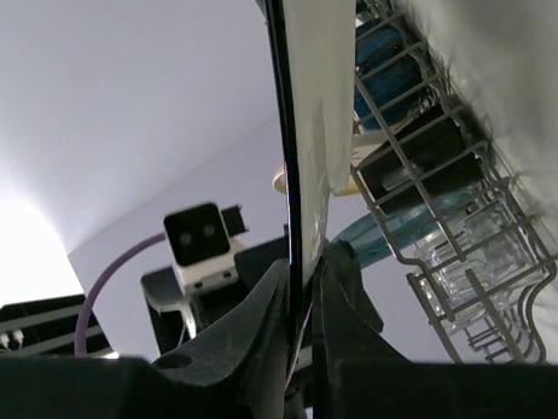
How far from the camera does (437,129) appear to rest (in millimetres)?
317

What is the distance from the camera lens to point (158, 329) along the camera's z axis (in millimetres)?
287

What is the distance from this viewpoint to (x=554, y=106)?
0.18 meters

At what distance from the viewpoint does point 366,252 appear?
57.1cm

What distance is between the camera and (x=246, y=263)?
1.068 feet

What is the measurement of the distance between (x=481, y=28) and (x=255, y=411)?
0.680 ft

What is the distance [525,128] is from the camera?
227 mm

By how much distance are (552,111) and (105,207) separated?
39.28 inches

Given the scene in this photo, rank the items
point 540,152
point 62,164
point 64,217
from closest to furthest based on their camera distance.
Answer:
point 540,152, point 62,164, point 64,217

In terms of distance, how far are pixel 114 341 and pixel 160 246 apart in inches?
10.25

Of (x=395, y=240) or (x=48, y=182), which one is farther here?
(x=48, y=182)

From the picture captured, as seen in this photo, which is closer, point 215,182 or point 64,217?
point 64,217

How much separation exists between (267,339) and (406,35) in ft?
1.04

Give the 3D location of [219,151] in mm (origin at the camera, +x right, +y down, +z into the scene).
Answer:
(-135, -133, 1104)

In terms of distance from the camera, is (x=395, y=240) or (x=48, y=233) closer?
(x=395, y=240)

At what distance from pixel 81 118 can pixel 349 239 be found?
1.419ft

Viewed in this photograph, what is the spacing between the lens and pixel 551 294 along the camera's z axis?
41.5cm

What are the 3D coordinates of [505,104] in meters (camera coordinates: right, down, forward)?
(0.118, -0.055, 0.237)

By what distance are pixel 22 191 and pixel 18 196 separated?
1.3 centimetres

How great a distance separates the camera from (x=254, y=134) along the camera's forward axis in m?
1.09

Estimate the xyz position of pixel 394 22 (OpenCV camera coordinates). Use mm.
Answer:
(85, -138, 342)

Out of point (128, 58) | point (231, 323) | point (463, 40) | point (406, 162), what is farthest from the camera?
point (128, 58)

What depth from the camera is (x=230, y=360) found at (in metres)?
0.07
